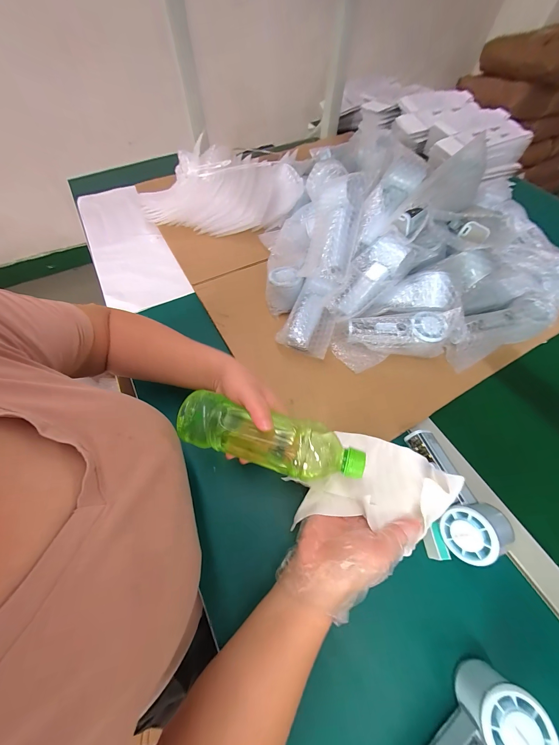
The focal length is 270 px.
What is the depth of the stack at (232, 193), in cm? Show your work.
Opposite edges: (140, 194), (282, 222)
Actual span ≈ 33.7 cm
Span in the image = √((282 − 140)² + (222 − 194)²) = 145 px
Depth = focal length × actual span ÷ span in the image = 270 × 33.7 ÷ 145 = 62.8 cm
